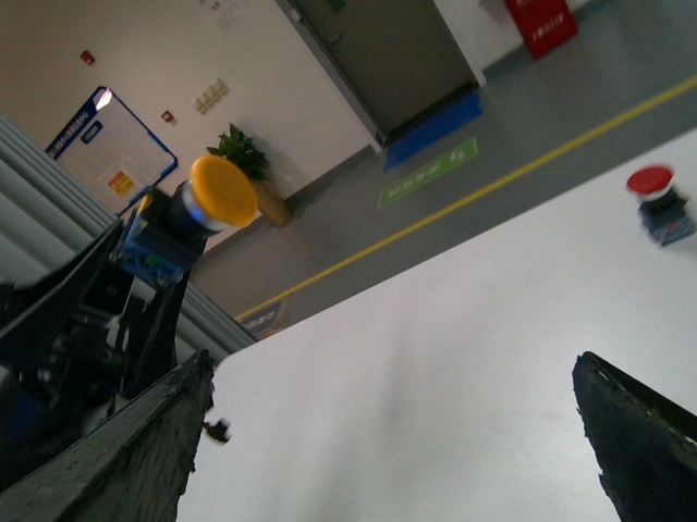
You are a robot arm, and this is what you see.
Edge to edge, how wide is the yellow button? approximately 1.5 in
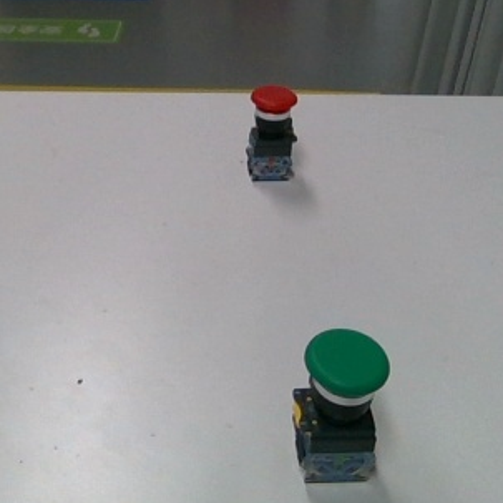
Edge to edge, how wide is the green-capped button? approximately 1.4 in
